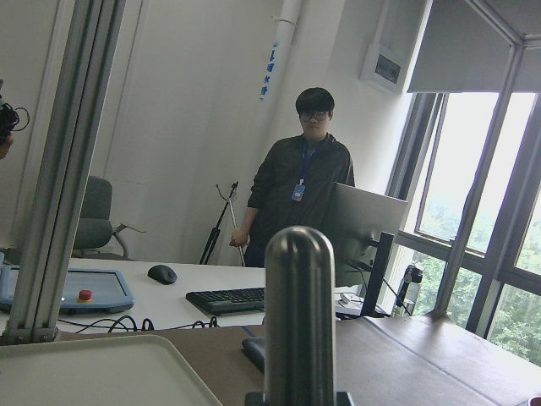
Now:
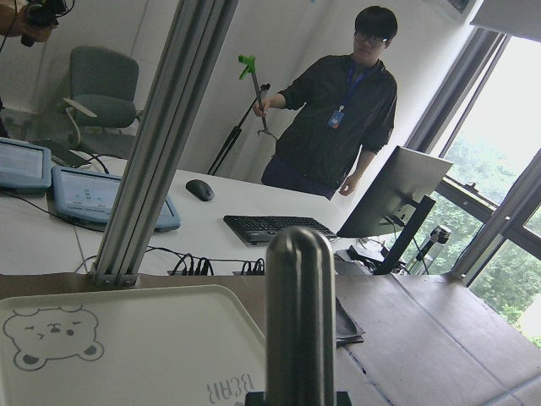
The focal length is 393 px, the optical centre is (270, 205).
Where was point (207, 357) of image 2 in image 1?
[126, 399]
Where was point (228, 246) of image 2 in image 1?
[187, 319]
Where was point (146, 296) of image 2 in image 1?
[65, 350]
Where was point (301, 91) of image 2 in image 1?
[264, 177]
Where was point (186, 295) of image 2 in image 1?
[113, 347]
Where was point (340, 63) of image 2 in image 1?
[292, 145]
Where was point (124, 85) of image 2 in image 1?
[98, 204]
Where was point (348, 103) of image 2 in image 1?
[307, 176]
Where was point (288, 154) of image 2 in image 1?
[261, 236]
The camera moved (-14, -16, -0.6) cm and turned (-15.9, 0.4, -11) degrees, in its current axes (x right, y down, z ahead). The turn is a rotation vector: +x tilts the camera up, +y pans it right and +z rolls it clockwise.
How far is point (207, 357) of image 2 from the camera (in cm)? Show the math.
In image 1: (126, 399)
Lens distortion: small
With the camera's turn undone = (126, 399) rotated by (15.9, -0.4, 11) degrees = (113, 250)
Parallax in y = 250 - 357 = -107 px
Pixels from centre = 250 - 205 = 45 px
Depth = (focal length * move down - pixels from centre * move ahead) / parallax = (393 * (-16) - 45 * (-0.6)) / (-107) = (-6288 - (-27)) / (-107) = -6261 / (-107) = 58.5 cm
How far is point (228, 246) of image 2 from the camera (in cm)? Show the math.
In image 1: (187, 319)
Lens distortion: small
With the camera's turn undone = (187, 319) rotated by (15.9, -0.4, 11) degrees = (178, 190)
Parallax in y = 190 - 246 = -56 px
Pixels from centre = 190 - 205 = -15 px
Depth = (focal length * move down - pixels from centre * move ahead) / parallax = (393 * (-16) - (-15) * (-0.6)) / (-56) = (-6288 - 9) / (-56) = -6297 / (-56) = 112.4 cm
